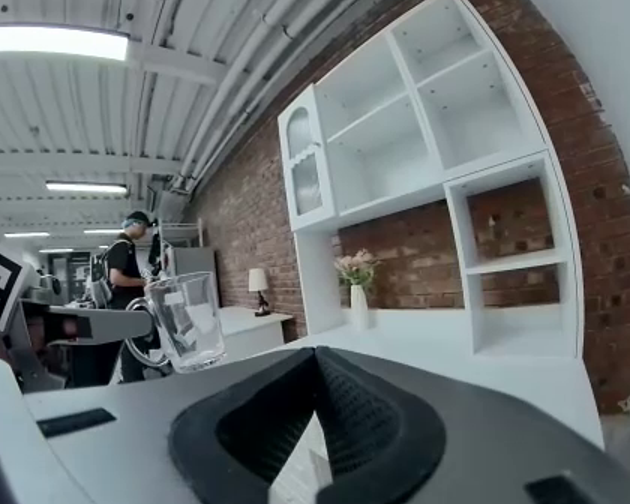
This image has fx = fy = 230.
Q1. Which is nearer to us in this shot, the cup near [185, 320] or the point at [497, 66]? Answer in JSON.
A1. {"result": "cup near [185, 320]"}

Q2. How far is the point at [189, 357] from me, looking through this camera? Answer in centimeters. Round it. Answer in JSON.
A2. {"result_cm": 21}

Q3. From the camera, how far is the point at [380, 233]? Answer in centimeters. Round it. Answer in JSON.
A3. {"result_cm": 108}

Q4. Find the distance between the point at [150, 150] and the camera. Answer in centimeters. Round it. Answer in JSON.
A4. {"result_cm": 264}

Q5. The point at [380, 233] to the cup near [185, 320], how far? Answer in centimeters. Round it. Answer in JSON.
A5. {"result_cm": 99}

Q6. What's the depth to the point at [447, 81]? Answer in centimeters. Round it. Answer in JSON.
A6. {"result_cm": 54}

